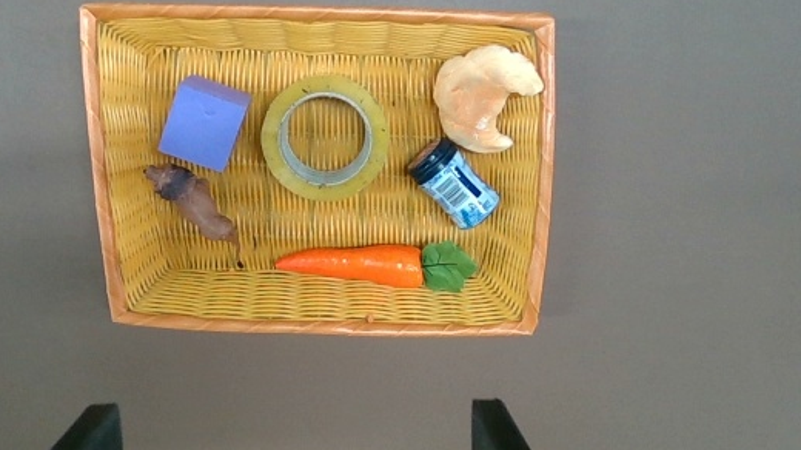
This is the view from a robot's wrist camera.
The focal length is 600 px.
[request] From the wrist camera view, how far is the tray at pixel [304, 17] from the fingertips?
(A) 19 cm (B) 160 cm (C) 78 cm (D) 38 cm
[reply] D
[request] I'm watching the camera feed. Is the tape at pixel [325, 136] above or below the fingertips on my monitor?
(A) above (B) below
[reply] A
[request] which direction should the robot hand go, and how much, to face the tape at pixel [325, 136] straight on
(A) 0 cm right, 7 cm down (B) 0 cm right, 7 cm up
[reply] B
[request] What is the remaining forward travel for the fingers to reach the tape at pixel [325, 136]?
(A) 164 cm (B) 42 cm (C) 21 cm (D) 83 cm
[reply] B
